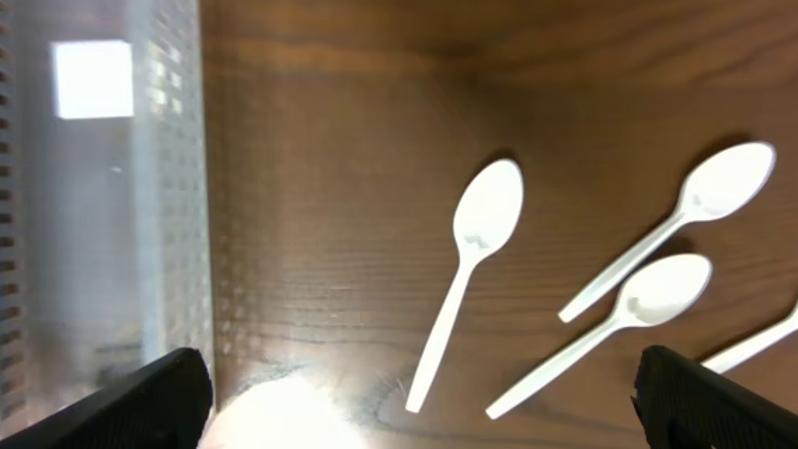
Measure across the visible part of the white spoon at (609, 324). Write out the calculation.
True size ~ 17.1 cm
Edge pixels: (491, 404), (707, 260)
Size in pixels = sqrt((707 - 491)**2 + (404 - 260)**2) = 260 px
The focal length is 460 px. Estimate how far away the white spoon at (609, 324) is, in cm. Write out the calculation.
Distance = focal length * true size / size in pixels = 460 * 17.1 / 260 = 30.3 cm
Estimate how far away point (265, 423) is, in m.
0.286
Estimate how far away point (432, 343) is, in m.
0.292
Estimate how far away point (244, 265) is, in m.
0.283
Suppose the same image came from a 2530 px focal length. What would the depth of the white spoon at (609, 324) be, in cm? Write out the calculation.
Distance = focal length * true size / size in pixels = 2530 * 17.1 / 260 = 166.4 cm
